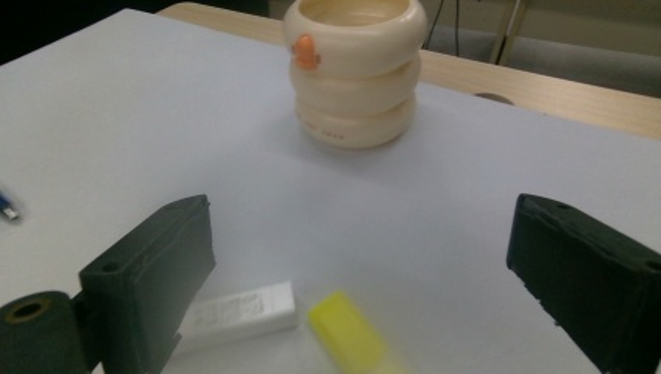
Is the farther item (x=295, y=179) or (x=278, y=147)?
(x=278, y=147)

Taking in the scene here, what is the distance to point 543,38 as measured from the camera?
4.002 feet

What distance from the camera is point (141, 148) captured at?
0.297 metres

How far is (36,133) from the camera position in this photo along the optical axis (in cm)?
32.5

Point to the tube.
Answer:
(240, 310)

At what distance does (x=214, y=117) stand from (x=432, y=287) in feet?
0.799

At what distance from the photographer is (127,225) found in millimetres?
242

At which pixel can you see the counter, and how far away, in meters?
[117, 109], 0.342 meters

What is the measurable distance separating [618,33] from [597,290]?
4.857 ft

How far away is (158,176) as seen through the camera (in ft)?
0.895

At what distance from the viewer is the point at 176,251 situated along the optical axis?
0.243ft

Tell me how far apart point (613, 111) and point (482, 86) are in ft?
0.396

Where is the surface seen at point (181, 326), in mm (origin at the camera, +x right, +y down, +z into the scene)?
(-74, 70, 168)

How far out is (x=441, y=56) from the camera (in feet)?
1.340

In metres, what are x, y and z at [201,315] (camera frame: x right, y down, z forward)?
(-0.065, 0.066, 0.172)

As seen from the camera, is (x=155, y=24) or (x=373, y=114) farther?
(x=155, y=24)

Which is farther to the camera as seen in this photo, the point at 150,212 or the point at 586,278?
the point at 150,212

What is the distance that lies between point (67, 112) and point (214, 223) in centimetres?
23.7

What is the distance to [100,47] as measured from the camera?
1.449ft

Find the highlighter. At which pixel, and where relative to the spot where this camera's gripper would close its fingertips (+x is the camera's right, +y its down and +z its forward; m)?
(354,331), offset (0.004, 0.066, 0.057)
